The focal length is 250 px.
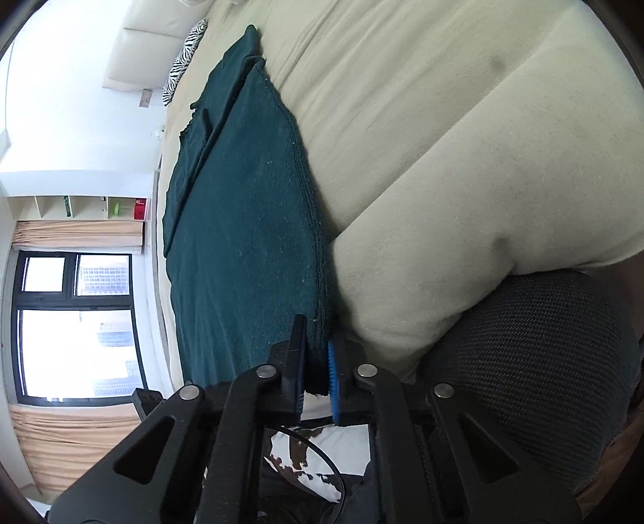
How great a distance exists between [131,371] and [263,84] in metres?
2.701

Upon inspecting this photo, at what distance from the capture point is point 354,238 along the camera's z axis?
0.123 meters

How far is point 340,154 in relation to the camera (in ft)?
0.462

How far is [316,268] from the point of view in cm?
13.7

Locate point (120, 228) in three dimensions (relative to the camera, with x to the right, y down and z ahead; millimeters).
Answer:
(-2017, -331, 1998)

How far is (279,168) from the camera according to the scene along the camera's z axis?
0.598 ft

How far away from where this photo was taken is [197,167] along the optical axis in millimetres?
367

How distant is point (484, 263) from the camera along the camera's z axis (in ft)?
0.255

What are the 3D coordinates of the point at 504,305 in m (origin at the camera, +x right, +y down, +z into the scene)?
(0.075, 0.018, 0.077)

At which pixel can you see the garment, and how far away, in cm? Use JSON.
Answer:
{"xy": [250, 226], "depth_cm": 21.4}

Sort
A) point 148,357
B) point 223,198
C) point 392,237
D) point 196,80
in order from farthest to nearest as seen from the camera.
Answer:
point 148,357 > point 196,80 > point 223,198 > point 392,237

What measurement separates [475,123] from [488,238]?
45 millimetres

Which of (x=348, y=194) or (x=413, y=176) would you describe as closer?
(x=413, y=176)

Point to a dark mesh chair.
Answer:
[535,363]

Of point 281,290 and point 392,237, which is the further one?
point 281,290

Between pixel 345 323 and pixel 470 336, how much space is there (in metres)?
0.063

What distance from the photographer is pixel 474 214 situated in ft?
0.249

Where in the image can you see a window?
[73, 323]

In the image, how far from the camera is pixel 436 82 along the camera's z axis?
3.48 inches

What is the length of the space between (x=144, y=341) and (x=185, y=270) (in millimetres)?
2211
